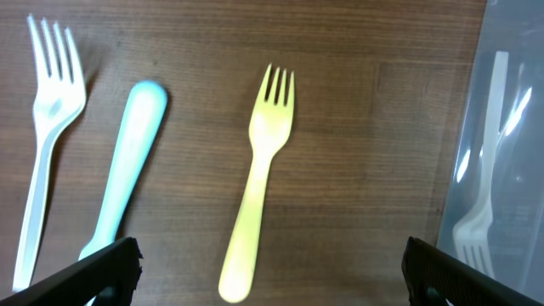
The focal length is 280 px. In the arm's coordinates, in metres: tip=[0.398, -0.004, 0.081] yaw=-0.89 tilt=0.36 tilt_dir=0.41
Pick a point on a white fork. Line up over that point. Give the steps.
White fork: at (59, 102)
Going straight down, the gripper lands at: (256, 188)
Error right in the image ≈ -0.121 m
Error up in the image ≈ 0.056 m
Image right, in the arm's axes = (cos(yaw), sin(yaw)) = (cos(-0.89), sin(-0.89)) = (0.629, -0.777)
Image up, in the arm's axes = (-sin(yaw), cos(yaw)) = (0.777, 0.629)
Move = error right × image right + error up × image up = -0.121 × (0.629, -0.777) + 0.056 × (0.777, 0.629) = (-0.033, 0.129) m
New position = tip + move = (0.398, -0.004) + (-0.033, 0.129) = (0.365, 0.125) m
Length of the move = √((-0.033)² + 0.129²) = 0.133 m
Lined up already (within 0.02 m)? 0.133 ≥ 0.02, so no
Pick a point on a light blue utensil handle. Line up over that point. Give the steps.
Light blue utensil handle: at (146, 103)
Going straight down, the gripper lands at: (256, 188)
Error right in the image ≈ -0.069 m
Error up in the image ≈ 0.056 m
Image right, in the arm's axes = (cos(yaw), sin(yaw)) = (cos(-0.89), sin(-0.89)) = (0.629, -0.777)
Image up, in the arm's axes = (-sin(yaw), cos(yaw)) = (0.777, 0.629)
Move = error right × image right + error up × image up = -0.069 × (0.629, -0.777) + 0.056 × (0.777, 0.629) = (0.000, 0.089) m
New position = tip + move = (0.398, -0.004) + (0.000, 0.089) = (0.398, 0.085) m
Length of the move = √(0.000² + 0.089²) = 0.089 m
Lined up already (within 0.02 m)? 0.089 ≥ 0.02, so no
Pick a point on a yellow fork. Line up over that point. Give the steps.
Yellow fork: at (270, 122)
Going straight down, the gripper lands at: (256, 188)
Error right in the image ≈ 0.009 m
Error up in the image ≈ 0.044 m
Image right, in the arm's axes = (cos(yaw), sin(yaw)) = (cos(-0.89), sin(-0.89)) = (0.629, -0.777)
Image up, in the arm's axes = (-sin(yaw), cos(yaw)) = (0.777, 0.629)
Move = error right × image right + error up × image up = 0.009 × (0.629, -0.777) + 0.044 × (0.777, 0.629) = (0.040, 0.021) m
New position = tip + move = (0.398, -0.004) + (0.040, 0.021) = (0.438, 0.017) m
Length of the move = √(0.040² + 0.021²) = 0.045 m
Lined up already (within 0.02 m)? 0.045 ≥ 0.02, so no
